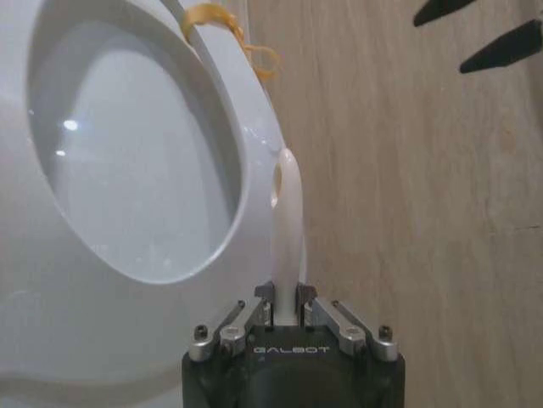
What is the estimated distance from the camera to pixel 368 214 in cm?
65.7

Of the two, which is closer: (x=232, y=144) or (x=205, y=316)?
(x=205, y=316)

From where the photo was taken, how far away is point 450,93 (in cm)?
54.2

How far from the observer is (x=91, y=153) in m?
0.297

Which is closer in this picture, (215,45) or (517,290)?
(215,45)

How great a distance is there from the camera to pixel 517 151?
464mm

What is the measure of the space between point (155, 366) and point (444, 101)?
60.8 centimetres

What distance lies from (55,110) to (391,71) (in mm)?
630

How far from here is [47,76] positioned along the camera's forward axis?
0.264m

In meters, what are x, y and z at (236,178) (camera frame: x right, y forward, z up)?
(-0.050, 0.362, 0.028)

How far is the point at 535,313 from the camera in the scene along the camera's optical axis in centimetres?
44.2

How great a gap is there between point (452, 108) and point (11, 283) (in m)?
0.664

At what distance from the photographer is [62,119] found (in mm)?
281

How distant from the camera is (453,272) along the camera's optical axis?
0.527 m

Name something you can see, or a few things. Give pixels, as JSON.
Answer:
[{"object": "toilet brush", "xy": [286, 213]}]

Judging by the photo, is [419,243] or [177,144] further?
[419,243]

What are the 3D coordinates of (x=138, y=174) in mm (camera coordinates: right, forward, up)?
(-162, 327, 28)

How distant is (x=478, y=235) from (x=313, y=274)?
388 mm
